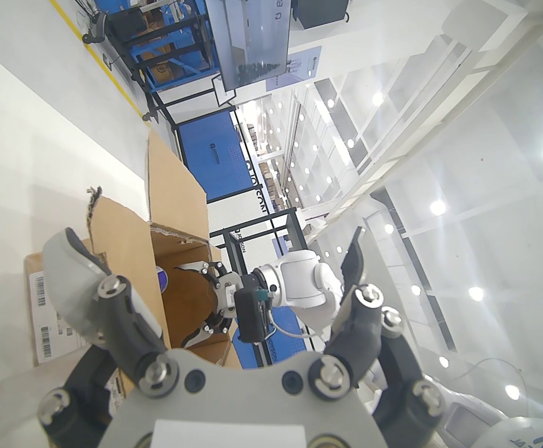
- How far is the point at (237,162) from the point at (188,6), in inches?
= 72.4
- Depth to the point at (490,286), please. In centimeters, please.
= 413.2
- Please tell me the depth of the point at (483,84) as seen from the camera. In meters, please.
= 3.997
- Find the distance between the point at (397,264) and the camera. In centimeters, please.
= 546.8
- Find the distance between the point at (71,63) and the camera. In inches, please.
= 52.0
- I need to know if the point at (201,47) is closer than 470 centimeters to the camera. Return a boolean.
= True
